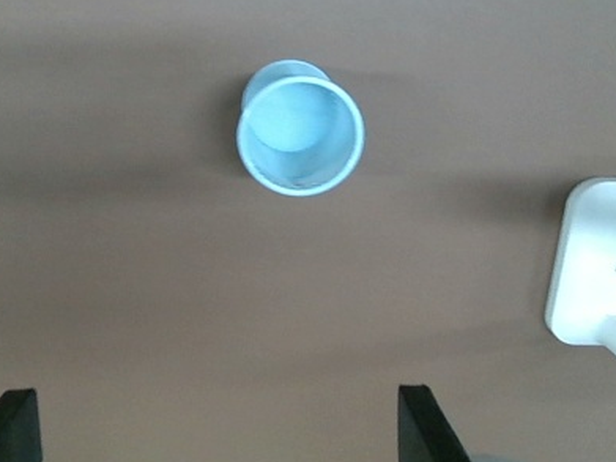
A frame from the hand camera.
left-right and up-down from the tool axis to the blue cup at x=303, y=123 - Right by 0.053 metres and up by 0.061 metres.
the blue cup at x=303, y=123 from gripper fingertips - 0.383 metres.
